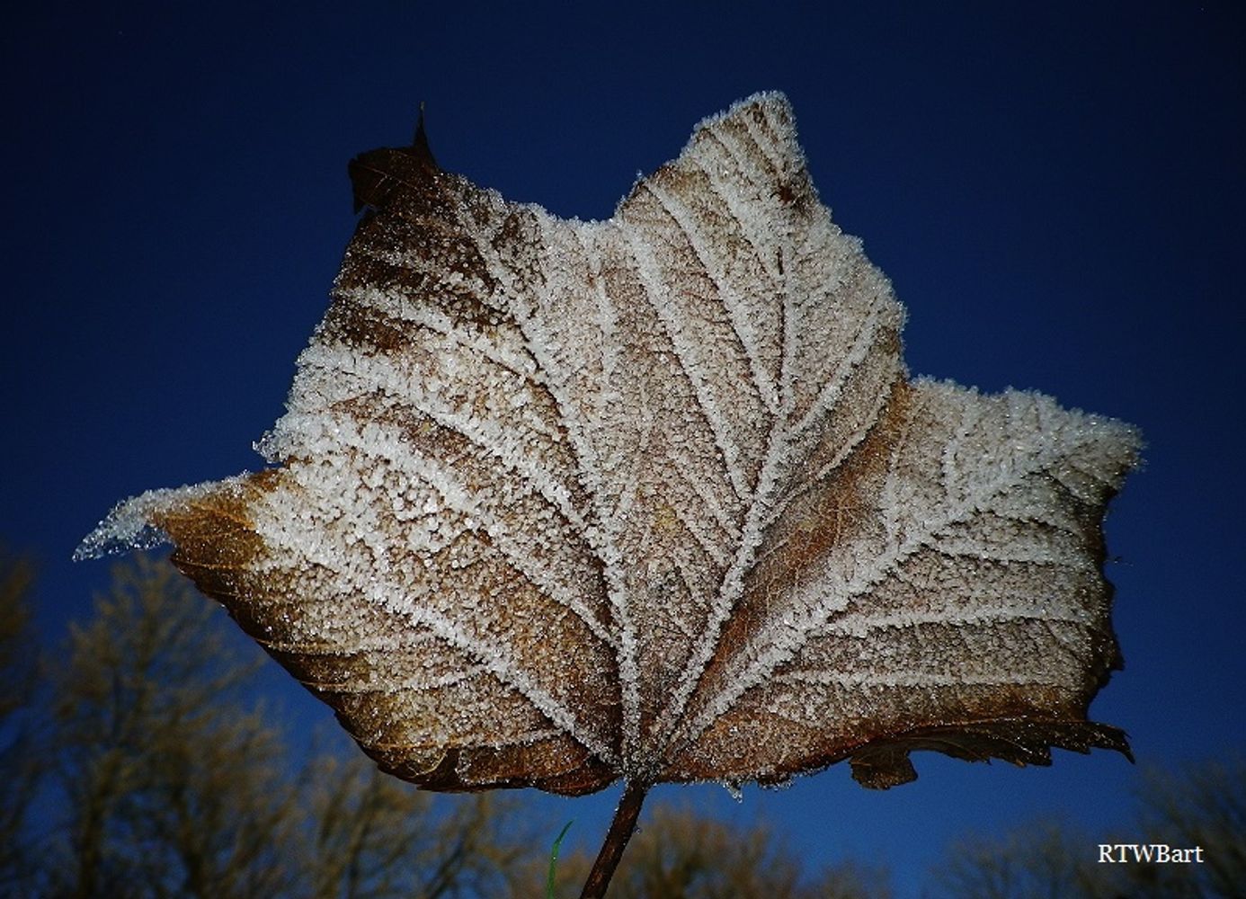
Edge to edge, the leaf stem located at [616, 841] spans 3 mm.
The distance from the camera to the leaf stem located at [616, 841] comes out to 101 mm.
